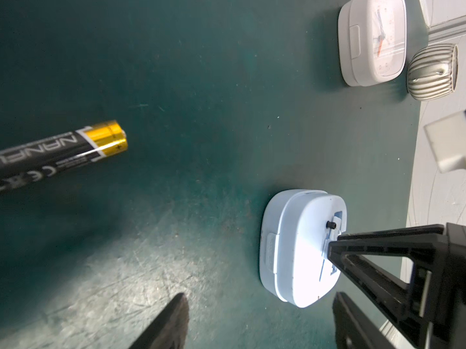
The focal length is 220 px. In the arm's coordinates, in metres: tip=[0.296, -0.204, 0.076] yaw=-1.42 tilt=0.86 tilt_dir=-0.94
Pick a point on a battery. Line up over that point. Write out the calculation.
Battery: at (49, 156)
Where the gripper would land: (188, 260)
Offset right in the image ≈ -0.060 m
Offset up in the image ≈ 0.061 m
Image right, in the arm's axes = (cos(yaw), sin(yaw)) = (cos(-1.42), sin(-1.42)) = (0.150, -0.989)
Image up, in the arm's axes = (-sin(yaw), cos(yaw)) = (0.989, 0.150)
Move = offset right × image right + offset up × image up = -0.060 × (0.150, -0.989) + 0.061 × (0.989, 0.150) = (0.051, 0.068) m
Target = tip + move = (0.296, -0.204) + (0.051, 0.068) = (0.347, -0.136) m
Distance to move = √(0.051² + 0.068²) = 0.085 m
Lined up to begin with (within 0.02 m)? 0.085 ≥ 0.02, so no
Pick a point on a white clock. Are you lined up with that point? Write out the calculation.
White clock: at (373, 41)
Where the gripper would land: (188, 260)
Offset right in the image ≈ 0.194 m
Offset up in the image ≈ 0.176 m
Image right, in the arm's axes = (cos(yaw), sin(yaw)) = (cos(-1.42), sin(-1.42)) = (0.150, -0.989)
Image up, in the arm's axes = (-sin(yaw), cos(yaw)) = (0.989, 0.150)
Move = offset right × image right + offset up × image up = 0.194 × (0.150, -0.989) + 0.176 × (0.989, 0.150) = (0.203, -0.165) m
Target = tip + move = (0.296, -0.204) + (0.203, -0.165) = (0.499, -0.369) m
Distance to move = √(0.203² + (-0.165)²) = 0.262 m
Lined up (within 0.02 m)? 0.262 ≥ 0.02, so no
